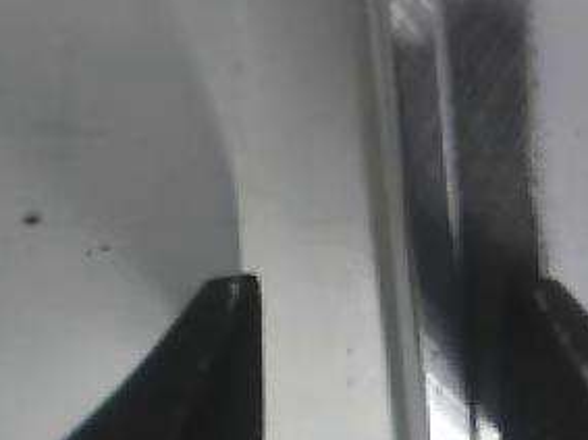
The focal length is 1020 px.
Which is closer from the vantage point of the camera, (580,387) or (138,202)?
(580,387)

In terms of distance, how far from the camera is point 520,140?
12.1cm

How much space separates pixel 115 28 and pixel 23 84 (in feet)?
0.040

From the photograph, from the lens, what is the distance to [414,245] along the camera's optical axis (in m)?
0.124

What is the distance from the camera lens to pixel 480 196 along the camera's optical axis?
12.3cm

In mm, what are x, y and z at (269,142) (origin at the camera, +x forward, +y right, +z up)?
(122, -3, 9)

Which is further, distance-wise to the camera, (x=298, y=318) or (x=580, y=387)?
(x=298, y=318)

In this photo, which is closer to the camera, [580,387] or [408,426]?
[580,387]

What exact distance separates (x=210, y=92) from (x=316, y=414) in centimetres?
4.5

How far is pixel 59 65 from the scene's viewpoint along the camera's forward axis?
0.379 feet

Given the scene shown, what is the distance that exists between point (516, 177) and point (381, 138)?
17 millimetres

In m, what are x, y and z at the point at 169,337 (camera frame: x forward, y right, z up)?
(0.104, -0.012, -0.011)

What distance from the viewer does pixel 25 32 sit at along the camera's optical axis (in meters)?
0.114

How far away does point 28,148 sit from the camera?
0.391ft

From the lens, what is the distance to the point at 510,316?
11.1 cm

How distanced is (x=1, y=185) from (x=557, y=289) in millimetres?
64

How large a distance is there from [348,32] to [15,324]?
0.053 metres

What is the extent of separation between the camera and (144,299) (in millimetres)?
128

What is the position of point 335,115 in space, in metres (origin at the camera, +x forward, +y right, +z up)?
(0.122, 0.005, 0.012)

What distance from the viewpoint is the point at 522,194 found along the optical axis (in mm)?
124
